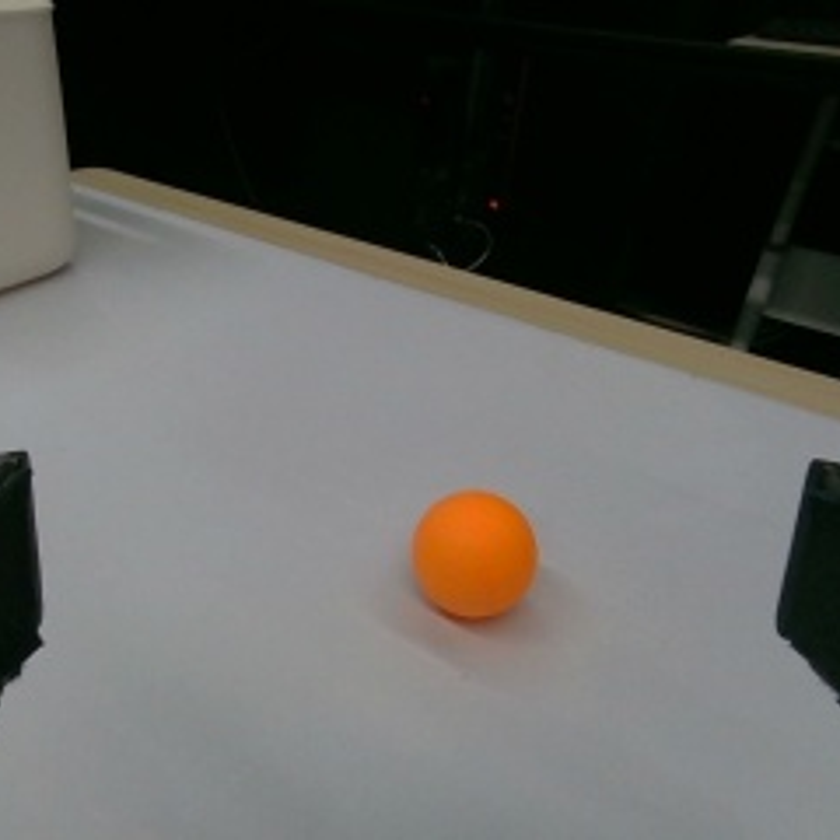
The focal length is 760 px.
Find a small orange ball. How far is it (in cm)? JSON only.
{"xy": [474, 533], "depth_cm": 22.6}
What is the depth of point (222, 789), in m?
0.193
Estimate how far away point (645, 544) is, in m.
0.273
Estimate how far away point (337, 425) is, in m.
0.333
